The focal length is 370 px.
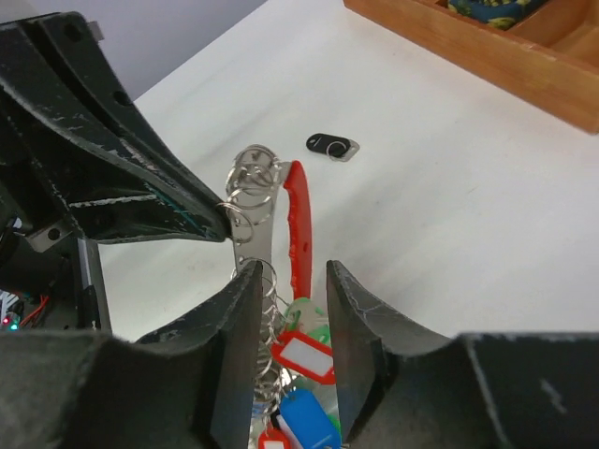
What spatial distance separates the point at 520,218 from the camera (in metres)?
0.248

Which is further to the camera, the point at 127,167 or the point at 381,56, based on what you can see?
the point at 381,56

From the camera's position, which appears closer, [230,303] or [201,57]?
[230,303]

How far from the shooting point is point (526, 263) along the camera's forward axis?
9.14 inches

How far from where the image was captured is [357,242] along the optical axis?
28.8 centimetres

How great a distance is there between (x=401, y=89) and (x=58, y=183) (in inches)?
12.00

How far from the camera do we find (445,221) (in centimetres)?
26.9

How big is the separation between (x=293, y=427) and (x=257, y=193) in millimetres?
136

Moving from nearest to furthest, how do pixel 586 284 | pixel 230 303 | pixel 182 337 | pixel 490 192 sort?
pixel 182 337 < pixel 230 303 < pixel 586 284 < pixel 490 192

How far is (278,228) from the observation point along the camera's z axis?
0.328 metres

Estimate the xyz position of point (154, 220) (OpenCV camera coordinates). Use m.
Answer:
(-0.070, -0.003, 0.177)

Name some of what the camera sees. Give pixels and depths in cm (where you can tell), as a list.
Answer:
- small black fob [329, 144]: 34.5 cm
- grey metal band [251, 220]
- red curved strap [298, 229]: 20.0 cm

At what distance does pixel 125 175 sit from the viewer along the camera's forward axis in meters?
0.165

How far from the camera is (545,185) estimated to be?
25.3 cm

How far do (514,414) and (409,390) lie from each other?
0.057ft

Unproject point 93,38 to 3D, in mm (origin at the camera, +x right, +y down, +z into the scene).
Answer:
(-95, -86, 167)

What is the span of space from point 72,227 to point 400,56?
345 millimetres

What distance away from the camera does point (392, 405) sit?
0.054m
